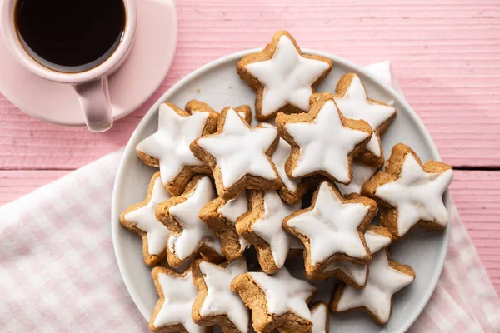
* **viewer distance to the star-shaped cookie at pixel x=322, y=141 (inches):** 18.6
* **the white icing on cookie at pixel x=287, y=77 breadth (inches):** 1.6
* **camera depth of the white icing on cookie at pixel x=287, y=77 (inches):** 20.0
